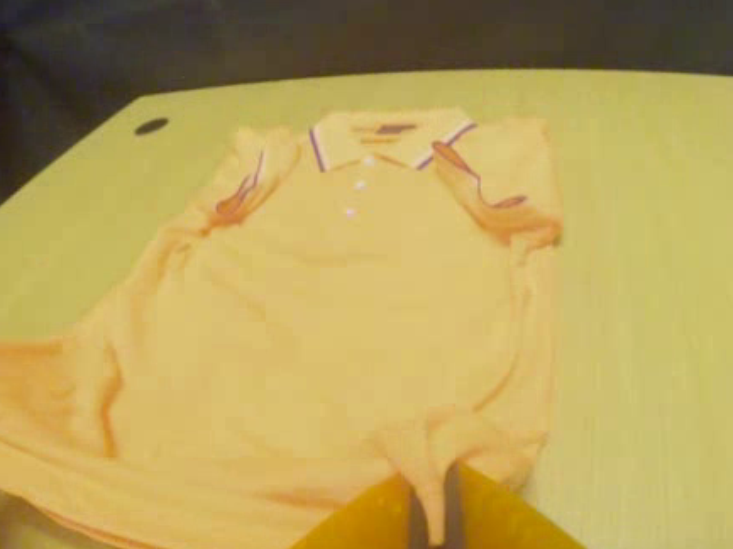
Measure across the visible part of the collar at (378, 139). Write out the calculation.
True size ≈ 15.8 cm
Edge pixels: (310, 142), (457, 136)
Size in pixels = sqrt((457 - 310)^2 + (142 - 136)^2) = 147 px
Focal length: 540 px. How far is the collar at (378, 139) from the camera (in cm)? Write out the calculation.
Distance from the camera = focal length * true size / size in pixels = 540 * 15.8 / 147 = 58.0 cm
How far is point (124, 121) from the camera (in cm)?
74.8
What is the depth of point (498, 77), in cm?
69.6
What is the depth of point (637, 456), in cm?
24.6
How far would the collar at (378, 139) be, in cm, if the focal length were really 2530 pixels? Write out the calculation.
Distance from the camera = focal length * true size / size in pixels = 2530 * 15.8 / 147 = 271.9 cm
